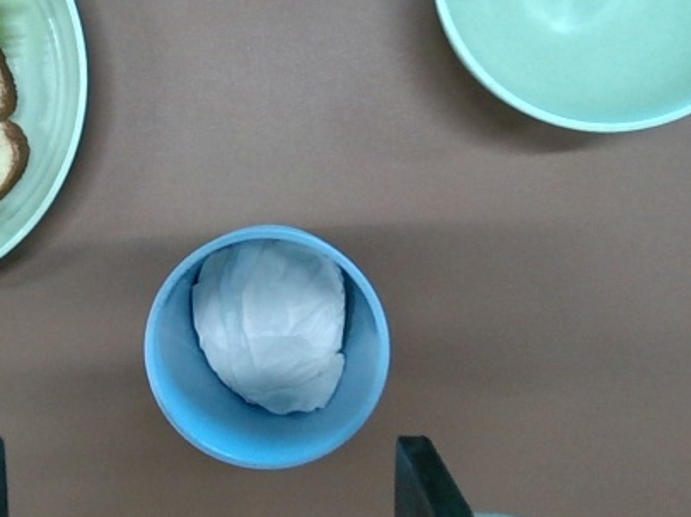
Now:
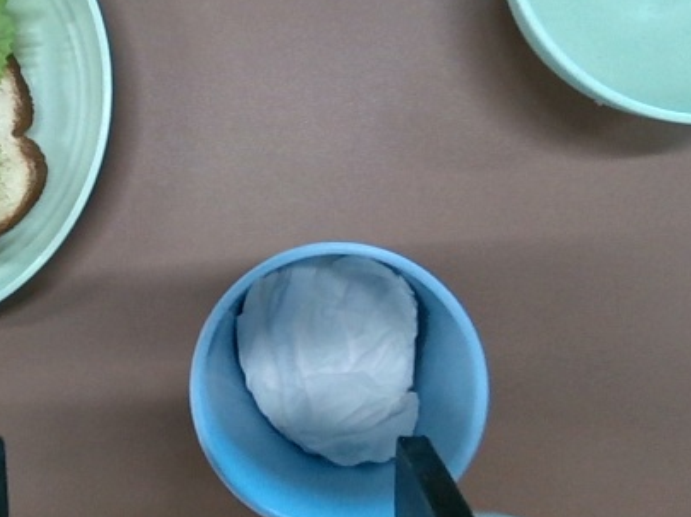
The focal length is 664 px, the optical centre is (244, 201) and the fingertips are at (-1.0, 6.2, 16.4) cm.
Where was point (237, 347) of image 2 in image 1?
[192, 313]
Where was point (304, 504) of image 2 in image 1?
[240, 442]
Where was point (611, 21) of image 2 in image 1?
[535, 31]
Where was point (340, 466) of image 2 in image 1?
[275, 414]
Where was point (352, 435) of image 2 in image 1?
[287, 389]
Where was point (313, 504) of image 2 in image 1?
[247, 443]
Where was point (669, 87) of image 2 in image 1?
[578, 95]
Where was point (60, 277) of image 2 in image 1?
[40, 246]
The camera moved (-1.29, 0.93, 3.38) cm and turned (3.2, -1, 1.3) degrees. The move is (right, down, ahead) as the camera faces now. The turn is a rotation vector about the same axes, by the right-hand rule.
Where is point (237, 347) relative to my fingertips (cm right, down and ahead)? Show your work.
Same point in image 1: (192, 313)
Lens distortion: small
Without the rotation = (192, 313) rotated by (-3.2, 1, -1.3) degrees = (206, 352)
Disparity in x = 206 − 237 = -31 px
Pixels from centre = 206 − 244 = -38 px
Depth = (focal length × move right − pixels from centre × move ahead) ÷ disparity = (664 × (-1.29) − (-38) × 3.38) ÷ (-31) = (-856.56 − (-128.44)) ÷ (-31) = -728.12 ÷ (-31) = 23.5 cm
Right of the camera = (x − centre x) × depth ÷ focal length = (237 − 244) × 23.5 ÷ 664 = -0.2 cm
Down from the camera = (y − centre y) × depth ÷ focal length = (347 − 201) × 23.5 ÷ 664 = 5.2 cm
From the fingertips = (right, down, depth) − fingertips = (-0.2, 5.2, 23.5) − (-1.0, 6.2, 16.4) = (0.8, -1.0, 7.1) cm
Between the fingers? no
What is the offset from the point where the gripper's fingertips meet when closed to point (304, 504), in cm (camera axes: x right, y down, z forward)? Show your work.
Same point in image 1: (240, 442)
Lens distortion: small
Without the rotation = (240, 442) rotated by (-3.2, 1, -1.3) degrees = (258, 485)
Disparity in x = 258 − 304 = -46 px
Pixels from centre = 258 − 244 = 14 px
Depth = (focal length × move right − pixels from centre × move ahead) ÷ disparity = (664 × (-1.29) − 14 × 3.38) ÷ (-46) = (-856.56 − 47.32) ÷ (-46) = -903.88 ÷ (-46) = 19.6 cm
Right of the camera = (x − centre x) × depth ÷ focal length = (304 − 244) × 19.6 ÷ 664 = 1.8 cm
Down from the camera = (y − centre y) × depth ÷ focal length = (504 − 201) × 19.6 ÷ 664 = 8.9 cm
From the fingertips = (right, down, depth) − fingertips = (1.8, 8.9, 19.6) − (-1.0, 6.2, 16.4) = (2.8, 2.7, 3.2) cm
Between the fingers? no
